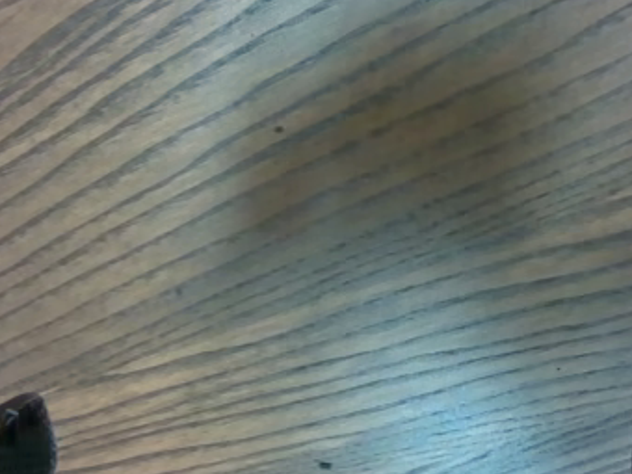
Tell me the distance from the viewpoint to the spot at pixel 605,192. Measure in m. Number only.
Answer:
0.173
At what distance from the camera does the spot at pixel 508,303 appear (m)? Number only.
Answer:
0.190
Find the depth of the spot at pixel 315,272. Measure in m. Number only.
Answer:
0.196
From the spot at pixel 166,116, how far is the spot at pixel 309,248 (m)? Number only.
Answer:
0.060
